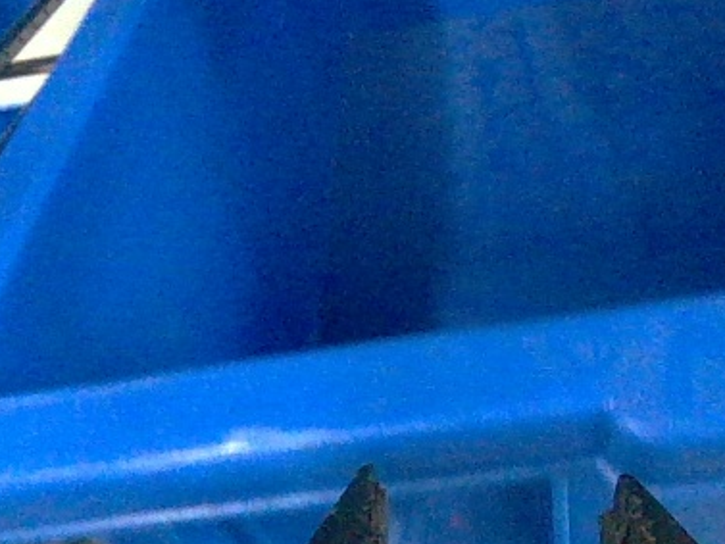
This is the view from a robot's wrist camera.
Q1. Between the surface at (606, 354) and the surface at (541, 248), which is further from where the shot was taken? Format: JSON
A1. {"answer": "surface at (541, 248)"}

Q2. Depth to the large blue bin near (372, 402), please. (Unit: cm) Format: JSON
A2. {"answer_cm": 11.0}

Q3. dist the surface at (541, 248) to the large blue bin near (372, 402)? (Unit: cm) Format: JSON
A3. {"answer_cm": 27.5}

